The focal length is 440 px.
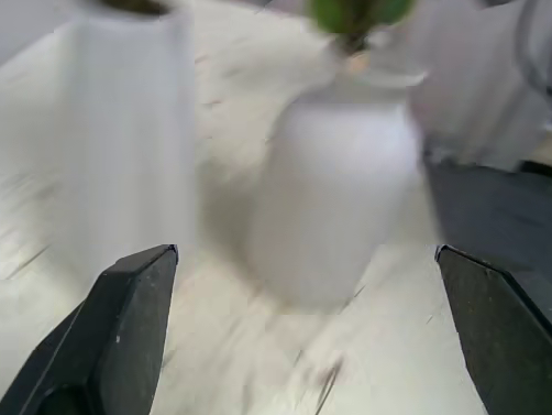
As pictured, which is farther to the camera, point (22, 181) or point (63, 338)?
point (22, 181)

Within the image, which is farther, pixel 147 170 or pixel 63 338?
pixel 147 170

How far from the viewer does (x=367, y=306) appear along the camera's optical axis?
0.268m

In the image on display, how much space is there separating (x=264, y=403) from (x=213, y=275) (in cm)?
8.3

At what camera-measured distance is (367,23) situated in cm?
18.2

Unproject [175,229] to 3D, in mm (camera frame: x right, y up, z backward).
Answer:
(-51, -11, -219)

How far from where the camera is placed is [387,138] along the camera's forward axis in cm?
19.2

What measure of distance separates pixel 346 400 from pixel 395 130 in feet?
0.445

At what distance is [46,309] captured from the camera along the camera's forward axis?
22.0 centimetres

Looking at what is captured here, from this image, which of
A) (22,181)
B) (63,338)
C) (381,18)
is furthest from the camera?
(22,181)

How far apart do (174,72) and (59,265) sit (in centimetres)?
13.8

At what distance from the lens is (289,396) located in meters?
0.214

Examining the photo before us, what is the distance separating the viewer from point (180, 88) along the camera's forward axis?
0.184 metres

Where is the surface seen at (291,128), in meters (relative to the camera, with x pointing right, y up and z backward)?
(0.007, 0.035, -0.194)

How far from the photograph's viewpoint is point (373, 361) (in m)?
0.239

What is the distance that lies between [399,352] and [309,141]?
0.452 ft

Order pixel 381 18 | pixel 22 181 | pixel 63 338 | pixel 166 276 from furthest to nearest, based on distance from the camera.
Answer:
1. pixel 22 181
2. pixel 381 18
3. pixel 166 276
4. pixel 63 338

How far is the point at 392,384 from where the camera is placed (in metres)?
0.230

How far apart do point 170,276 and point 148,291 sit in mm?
18

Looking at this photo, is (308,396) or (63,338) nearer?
(63,338)

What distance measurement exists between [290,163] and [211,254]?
4.02 inches

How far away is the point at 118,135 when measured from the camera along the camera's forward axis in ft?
0.541

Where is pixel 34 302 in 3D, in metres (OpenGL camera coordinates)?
(-0.127, -0.050, -0.222)
